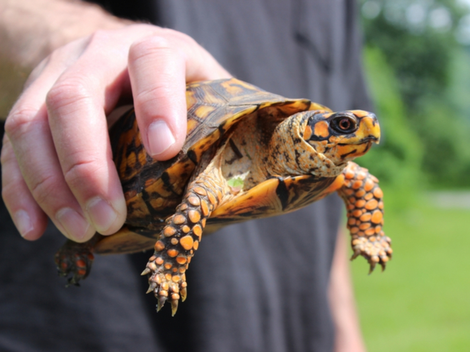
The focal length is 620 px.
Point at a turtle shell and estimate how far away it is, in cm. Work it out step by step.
Position in the image: (176, 171)
Edges: (95, 248), (255, 86)
Size in pixels = sqrt((255 - 95)^2 + (248 - 86)^2) = 228 px
True size ≈ 9.2 cm
Depth = focal length * true size / size in pixels = 620 * 9.2 / 228 = 25.0 cm
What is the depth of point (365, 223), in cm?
26.5
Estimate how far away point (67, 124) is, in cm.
23.6
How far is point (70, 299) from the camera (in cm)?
34.5
